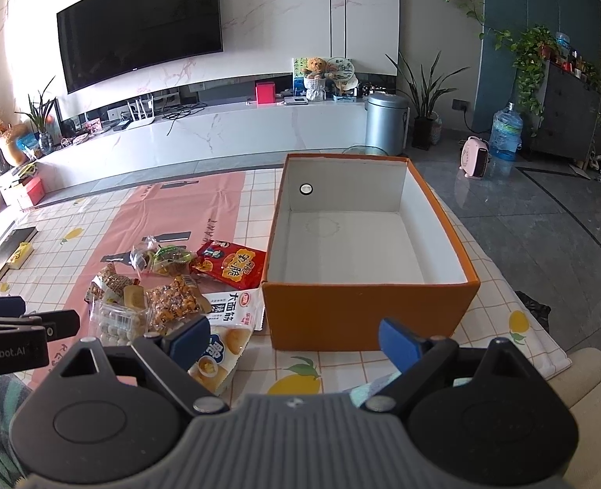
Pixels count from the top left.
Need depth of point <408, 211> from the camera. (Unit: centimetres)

49

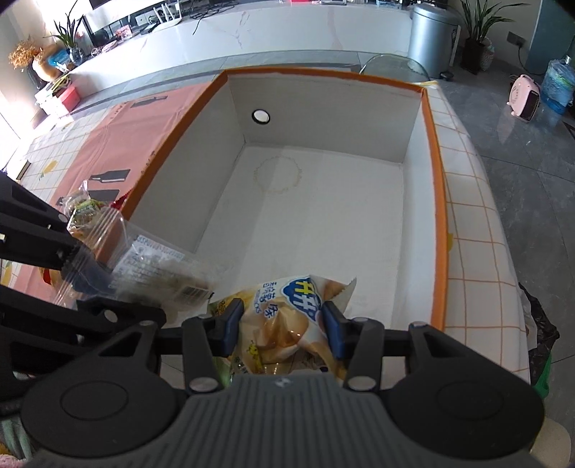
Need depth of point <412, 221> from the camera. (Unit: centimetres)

23

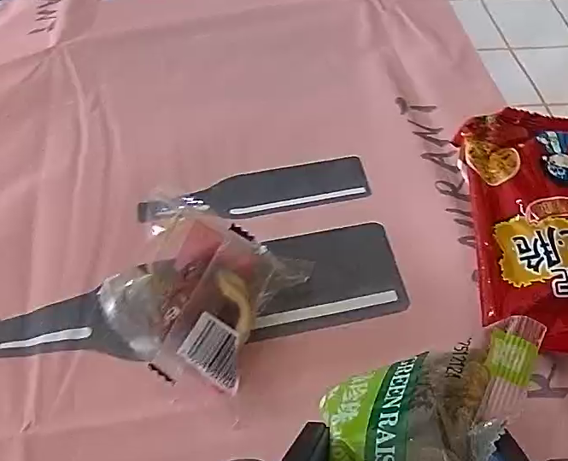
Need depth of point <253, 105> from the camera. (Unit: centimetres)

31

